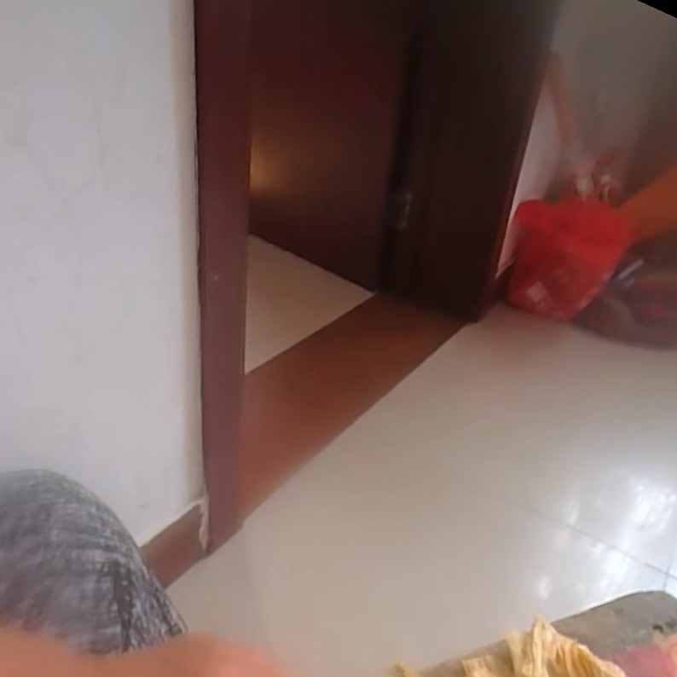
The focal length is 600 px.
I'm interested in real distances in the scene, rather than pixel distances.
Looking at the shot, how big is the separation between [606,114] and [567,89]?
13.9 centimetres

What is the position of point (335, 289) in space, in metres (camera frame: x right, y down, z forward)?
(-0.009, -0.143, 1.745)

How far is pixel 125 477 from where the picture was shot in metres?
0.678

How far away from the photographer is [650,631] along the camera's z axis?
1.217 feet

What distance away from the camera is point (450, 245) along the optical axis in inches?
74.30

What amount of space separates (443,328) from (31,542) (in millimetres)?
1251

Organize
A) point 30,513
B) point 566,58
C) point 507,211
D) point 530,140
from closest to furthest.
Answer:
point 30,513 → point 566,58 → point 530,140 → point 507,211

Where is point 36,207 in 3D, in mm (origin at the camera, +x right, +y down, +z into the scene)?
(-250, -108, 495)

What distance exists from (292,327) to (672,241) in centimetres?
103.3

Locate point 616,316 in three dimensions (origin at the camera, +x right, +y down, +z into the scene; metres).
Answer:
(0.759, -0.059, 1.629)

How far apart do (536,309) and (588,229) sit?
9.76 inches

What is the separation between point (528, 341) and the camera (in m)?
1.500

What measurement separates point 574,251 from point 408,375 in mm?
608

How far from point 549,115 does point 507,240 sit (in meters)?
0.351

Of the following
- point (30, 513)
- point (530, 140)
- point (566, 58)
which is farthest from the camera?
point (530, 140)

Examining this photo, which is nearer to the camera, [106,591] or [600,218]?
[106,591]

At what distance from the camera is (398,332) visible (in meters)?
1.474

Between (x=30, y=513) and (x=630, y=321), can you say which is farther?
(x=630, y=321)

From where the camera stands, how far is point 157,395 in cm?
69.2

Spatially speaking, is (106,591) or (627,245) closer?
(106,591)

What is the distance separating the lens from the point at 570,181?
1617 mm

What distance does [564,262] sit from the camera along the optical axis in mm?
1615

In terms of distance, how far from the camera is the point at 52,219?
51.1 centimetres
